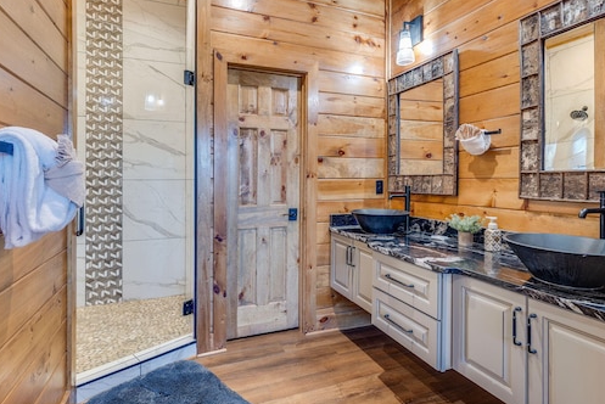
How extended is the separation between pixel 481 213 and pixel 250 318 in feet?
5.79

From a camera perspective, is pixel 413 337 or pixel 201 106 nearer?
pixel 413 337

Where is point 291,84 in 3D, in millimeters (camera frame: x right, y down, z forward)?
(-87, -919, 2607)

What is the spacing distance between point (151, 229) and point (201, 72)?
1625 mm

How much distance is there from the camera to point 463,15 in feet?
7.12

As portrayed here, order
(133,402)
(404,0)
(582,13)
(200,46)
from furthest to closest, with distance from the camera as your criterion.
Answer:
(404,0) > (200,46) > (133,402) > (582,13)

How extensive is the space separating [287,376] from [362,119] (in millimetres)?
1946

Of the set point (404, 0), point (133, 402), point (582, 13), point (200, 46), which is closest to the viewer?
point (582, 13)

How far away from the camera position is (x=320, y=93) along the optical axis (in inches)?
103

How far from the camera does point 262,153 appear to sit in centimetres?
256

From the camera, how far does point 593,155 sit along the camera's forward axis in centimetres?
154

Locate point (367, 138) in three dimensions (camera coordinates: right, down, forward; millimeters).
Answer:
(531, -534, 2805)

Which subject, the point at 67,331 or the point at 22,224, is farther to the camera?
the point at 67,331

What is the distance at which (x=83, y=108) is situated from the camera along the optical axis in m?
2.85

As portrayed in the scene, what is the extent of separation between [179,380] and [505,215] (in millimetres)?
2117

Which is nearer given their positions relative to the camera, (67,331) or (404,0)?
(67,331)

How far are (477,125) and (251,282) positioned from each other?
1.89 meters

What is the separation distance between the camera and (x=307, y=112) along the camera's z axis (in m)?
2.57

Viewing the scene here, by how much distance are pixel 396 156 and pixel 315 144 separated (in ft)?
2.18

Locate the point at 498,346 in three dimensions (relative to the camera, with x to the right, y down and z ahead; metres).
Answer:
(0.80, 0.58, 1.44)

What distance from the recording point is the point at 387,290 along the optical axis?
204 centimetres

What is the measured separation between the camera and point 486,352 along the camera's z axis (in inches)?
59.1

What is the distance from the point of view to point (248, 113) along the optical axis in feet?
8.18
